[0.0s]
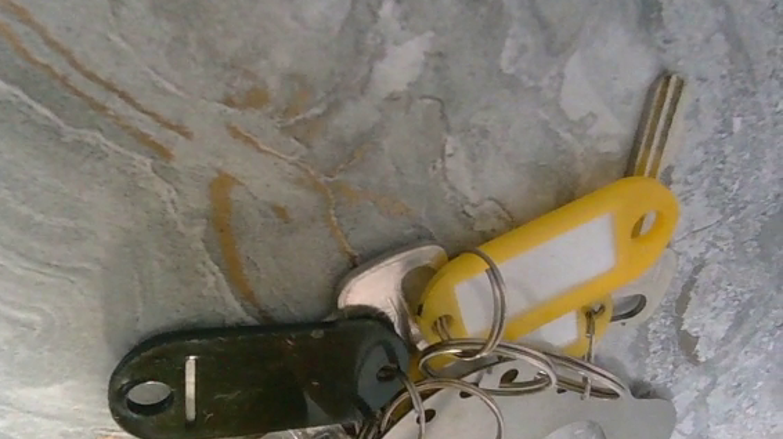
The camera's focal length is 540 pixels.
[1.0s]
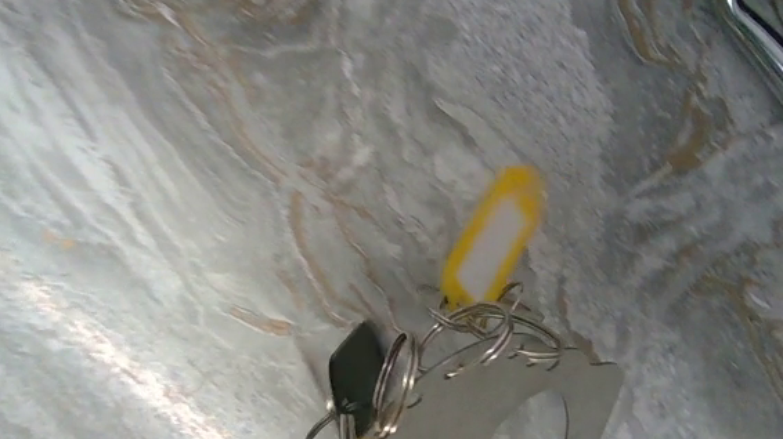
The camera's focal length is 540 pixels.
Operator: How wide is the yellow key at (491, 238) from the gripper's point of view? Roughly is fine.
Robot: Roughly 0.02 m
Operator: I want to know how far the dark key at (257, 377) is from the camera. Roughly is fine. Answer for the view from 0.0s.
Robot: Roughly 0.09 m
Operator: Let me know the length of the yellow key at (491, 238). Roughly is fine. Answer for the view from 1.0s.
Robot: Roughly 0.06 m
